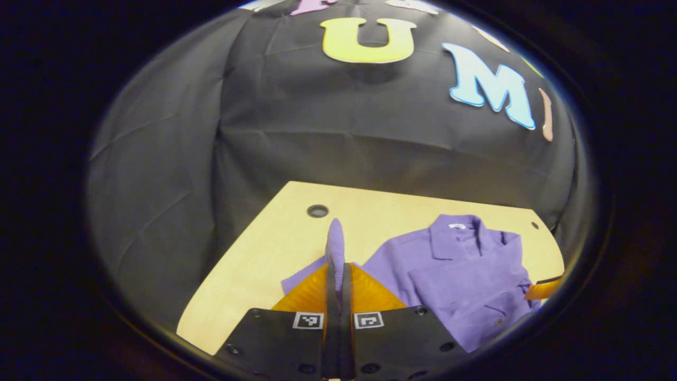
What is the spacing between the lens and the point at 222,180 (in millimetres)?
751

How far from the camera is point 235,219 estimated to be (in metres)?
0.86

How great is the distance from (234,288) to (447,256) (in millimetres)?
425

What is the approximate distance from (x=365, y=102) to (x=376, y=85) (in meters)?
0.09

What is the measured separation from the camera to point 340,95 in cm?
49.1

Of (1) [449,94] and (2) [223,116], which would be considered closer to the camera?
(1) [449,94]

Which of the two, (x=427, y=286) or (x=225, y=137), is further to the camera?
(x=225, y=137)

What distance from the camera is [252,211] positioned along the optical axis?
2.702 ft

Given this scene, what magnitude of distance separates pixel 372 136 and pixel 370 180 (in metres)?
0.18

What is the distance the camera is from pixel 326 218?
16.36 inches

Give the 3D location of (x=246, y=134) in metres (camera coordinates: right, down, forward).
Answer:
(-0.411, -0.305, 0.627)

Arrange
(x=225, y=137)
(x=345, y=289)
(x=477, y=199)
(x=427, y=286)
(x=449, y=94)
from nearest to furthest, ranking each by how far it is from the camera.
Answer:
1. (x=345, y=289)
2. (x=427, y=286)
3. (x=449, y=94)
4. (x=477, y=199)
5. (x=225, y=137)

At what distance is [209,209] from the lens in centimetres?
70.1

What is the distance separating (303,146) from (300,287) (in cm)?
57.9

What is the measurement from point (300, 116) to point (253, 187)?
44.4 centimetres

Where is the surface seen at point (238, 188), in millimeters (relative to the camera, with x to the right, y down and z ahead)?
(-523, -38, 772)

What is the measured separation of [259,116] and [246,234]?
54.3 centimetres

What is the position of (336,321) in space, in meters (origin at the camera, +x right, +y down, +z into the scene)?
(-0.001, 0.071, 0.062)

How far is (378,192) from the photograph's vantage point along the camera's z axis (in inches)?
21.80

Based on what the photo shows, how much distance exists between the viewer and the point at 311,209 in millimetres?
445

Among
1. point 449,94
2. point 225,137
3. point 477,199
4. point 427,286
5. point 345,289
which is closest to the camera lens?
point 345,289

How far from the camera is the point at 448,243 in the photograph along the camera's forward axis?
314 mm

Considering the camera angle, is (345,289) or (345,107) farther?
(345,107)
